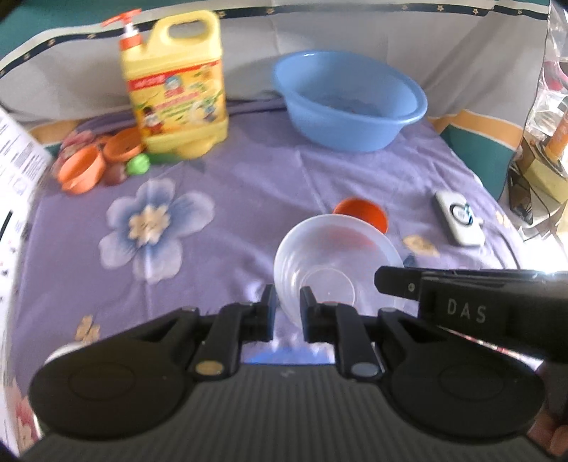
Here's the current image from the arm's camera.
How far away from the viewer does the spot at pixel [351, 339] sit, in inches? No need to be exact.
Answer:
About 3 inches.
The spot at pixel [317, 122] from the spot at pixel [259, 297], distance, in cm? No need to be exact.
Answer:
Close to 26 centimeters.
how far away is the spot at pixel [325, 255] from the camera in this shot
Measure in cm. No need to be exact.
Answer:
Looks like 18 centimeters.
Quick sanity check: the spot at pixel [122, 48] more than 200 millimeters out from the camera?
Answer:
Yes
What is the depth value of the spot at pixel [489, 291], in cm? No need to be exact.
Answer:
Estimated at 6 centimeters.
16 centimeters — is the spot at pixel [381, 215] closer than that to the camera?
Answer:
No
